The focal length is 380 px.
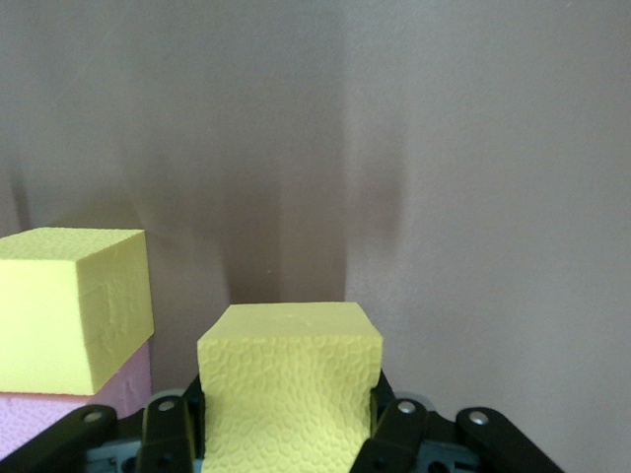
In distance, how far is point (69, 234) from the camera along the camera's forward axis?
199 millimetres

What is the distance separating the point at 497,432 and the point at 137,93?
211 mm

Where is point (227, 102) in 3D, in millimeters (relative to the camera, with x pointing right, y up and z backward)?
(-46, 70, -193)

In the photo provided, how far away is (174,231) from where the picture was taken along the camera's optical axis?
0.211m

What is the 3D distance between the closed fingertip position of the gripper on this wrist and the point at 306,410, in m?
0.043

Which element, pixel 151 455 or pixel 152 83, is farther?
pixel 152 83

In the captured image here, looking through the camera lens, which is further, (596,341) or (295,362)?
(596,341)

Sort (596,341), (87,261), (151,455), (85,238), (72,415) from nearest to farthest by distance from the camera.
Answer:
(151,455) → (72,415) → (87,261) → (85,238) → (596,341)

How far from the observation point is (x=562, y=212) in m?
0.200

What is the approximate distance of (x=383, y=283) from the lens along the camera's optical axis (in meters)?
0.213

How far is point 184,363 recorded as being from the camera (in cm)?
23.0

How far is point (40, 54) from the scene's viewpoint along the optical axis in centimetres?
19.1

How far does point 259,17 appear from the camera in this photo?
7.23 inches

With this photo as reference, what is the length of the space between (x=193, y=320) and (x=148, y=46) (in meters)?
0.148

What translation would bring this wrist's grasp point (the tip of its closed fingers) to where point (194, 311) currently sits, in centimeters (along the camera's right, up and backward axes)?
(-6.2, 2.1, -5.7)

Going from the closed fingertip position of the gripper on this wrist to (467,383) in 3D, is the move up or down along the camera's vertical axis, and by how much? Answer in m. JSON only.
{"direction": "down", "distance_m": 0.023}

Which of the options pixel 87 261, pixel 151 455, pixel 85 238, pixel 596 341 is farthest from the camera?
pixel 596 341

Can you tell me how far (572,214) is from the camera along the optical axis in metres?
0.200

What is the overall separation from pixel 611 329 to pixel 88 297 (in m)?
0.272

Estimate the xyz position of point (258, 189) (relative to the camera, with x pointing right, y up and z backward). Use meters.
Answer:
(-0.032, 0.027, -0.203)

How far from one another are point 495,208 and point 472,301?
0.053m

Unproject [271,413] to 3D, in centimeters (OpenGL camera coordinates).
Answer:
(-1.5, -5.5, -12.2)

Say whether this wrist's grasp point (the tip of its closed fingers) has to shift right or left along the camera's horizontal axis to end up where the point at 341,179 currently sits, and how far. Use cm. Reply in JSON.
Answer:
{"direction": "right", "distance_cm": 2.2}

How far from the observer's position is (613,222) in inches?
7.88

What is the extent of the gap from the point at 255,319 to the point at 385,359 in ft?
0.355

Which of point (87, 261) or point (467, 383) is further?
point (467, 383)

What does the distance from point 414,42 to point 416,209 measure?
8.2cm
